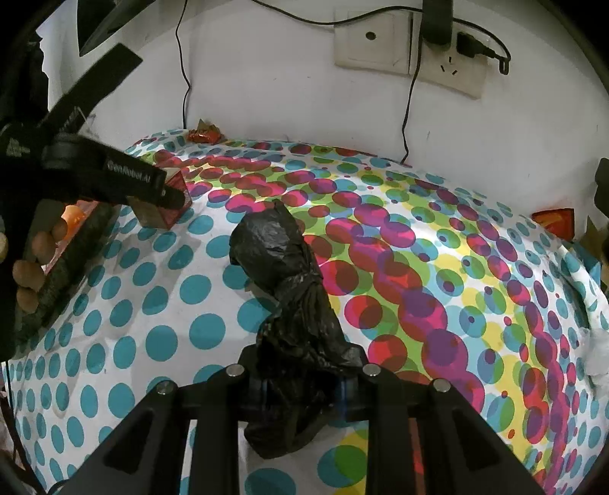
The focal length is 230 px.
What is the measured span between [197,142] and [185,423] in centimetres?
40.8

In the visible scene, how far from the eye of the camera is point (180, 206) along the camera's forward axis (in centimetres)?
18.9

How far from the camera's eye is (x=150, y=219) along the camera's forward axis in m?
0.19

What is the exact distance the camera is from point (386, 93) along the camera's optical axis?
202 millimetres

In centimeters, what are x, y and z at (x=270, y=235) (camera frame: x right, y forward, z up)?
(-1.5, 11.6, 1.4)

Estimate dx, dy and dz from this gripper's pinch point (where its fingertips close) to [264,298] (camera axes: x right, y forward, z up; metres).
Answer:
(-0.024, 0.017, 0.014)

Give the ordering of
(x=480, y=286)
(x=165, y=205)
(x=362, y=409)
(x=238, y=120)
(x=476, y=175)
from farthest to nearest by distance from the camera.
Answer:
1. (x=238, y=120)
2. (x=476, y=175)
3. (x=165, y=205)
4. (x=480, y=286)
5. (x=362, y=409)

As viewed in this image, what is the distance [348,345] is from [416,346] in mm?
60

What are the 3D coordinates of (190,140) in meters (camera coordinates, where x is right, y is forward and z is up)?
(-0.193, 0.340, 0.216)

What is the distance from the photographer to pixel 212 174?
254 millimetres

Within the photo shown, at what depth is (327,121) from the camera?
0.26 metres

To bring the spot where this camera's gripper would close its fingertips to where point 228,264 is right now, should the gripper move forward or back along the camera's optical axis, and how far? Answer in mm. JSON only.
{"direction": "forward", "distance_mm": 35}

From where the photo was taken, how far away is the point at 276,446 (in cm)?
7.5

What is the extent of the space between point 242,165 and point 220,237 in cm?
12.7

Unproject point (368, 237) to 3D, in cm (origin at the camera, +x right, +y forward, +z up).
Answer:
(5.3, 17.7, 2.0)

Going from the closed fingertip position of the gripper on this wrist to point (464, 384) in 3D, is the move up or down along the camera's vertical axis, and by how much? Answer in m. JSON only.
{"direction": "down", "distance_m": 0.035}

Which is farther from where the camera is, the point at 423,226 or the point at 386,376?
the point at 423,226

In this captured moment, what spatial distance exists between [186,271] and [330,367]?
0.426 ft

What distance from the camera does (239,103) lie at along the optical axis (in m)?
0.28

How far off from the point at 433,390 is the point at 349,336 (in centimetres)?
6.8

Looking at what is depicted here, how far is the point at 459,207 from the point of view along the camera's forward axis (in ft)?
0.66

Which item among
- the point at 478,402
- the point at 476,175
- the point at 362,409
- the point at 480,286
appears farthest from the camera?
the point at 476,175

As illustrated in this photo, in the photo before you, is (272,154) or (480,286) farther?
(272,154)

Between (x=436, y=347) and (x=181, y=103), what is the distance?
0.50 metres

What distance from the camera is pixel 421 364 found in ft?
0.37

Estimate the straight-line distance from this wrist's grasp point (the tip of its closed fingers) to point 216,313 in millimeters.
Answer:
56

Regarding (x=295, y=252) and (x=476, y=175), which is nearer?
(x=295, y=252)
